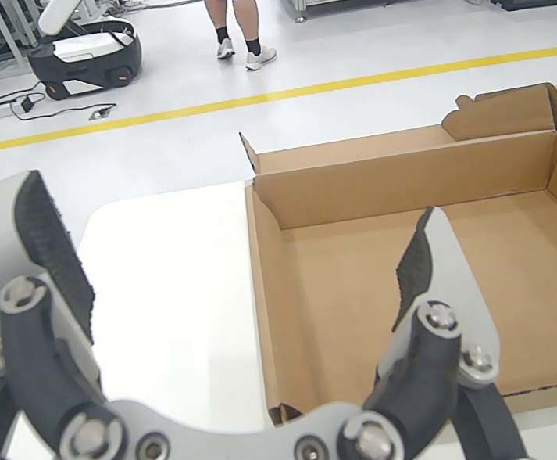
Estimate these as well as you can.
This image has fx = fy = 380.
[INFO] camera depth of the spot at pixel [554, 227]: 0.383 m
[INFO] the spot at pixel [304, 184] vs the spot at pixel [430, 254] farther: the spot at pixel [304, 184]
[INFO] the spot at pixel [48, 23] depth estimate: 2.038 m
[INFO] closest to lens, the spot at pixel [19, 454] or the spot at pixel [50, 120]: the spot at pixel [19, 454]
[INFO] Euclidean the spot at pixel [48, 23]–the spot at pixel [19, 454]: 2.604 m
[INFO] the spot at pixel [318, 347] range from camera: 0.319 m
